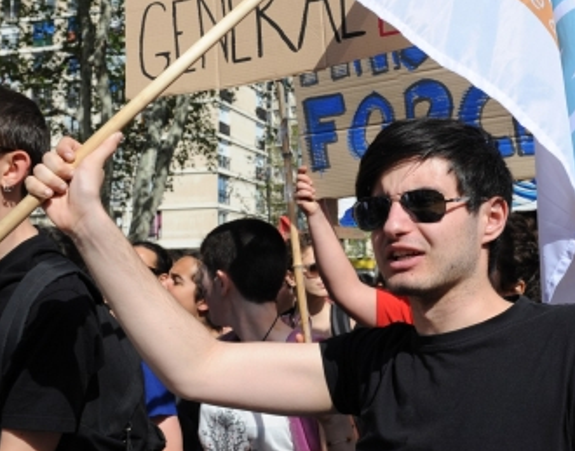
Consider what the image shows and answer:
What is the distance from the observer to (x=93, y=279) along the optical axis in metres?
2.18

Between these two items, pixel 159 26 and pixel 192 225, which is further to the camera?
pixel 192 225

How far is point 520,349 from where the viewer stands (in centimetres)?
184

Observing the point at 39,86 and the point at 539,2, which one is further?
the point at 39,86

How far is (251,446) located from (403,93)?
1767 millimetres

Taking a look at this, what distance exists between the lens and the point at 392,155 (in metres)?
2.06

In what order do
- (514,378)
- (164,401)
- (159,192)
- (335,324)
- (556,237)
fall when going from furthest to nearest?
(159,192), (335,324), (164,401), (556,237), (514,378)

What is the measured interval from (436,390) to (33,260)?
98 centimetres

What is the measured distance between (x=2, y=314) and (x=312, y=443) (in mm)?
1149

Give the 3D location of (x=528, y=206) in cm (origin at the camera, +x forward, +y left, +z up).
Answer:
(610, -149, 12)

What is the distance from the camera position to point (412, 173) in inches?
79.7

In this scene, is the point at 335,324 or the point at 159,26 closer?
the point at 159,26

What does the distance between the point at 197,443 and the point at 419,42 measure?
1.63 m

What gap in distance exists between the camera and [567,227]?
258 cm

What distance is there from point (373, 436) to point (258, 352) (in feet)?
1.08

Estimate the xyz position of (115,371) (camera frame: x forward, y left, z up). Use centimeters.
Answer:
(224, 38, -33)

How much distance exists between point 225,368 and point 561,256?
1018 mm

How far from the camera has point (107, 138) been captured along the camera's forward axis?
2.11 meters

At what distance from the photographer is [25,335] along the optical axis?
79.9 inches

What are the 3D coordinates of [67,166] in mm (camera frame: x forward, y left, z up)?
(2030, 448, 121)

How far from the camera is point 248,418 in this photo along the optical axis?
3001mm

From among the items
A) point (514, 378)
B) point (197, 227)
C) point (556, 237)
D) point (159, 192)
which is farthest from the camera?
point (197, 227)

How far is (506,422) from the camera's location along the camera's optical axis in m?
1.78
